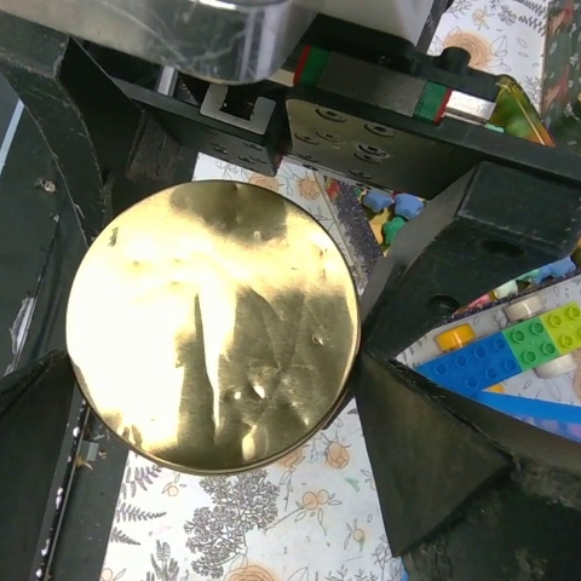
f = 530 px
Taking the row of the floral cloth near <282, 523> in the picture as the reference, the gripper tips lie above it.
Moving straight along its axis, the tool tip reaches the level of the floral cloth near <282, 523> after 36 millimetres.
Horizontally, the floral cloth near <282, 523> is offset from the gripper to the right.
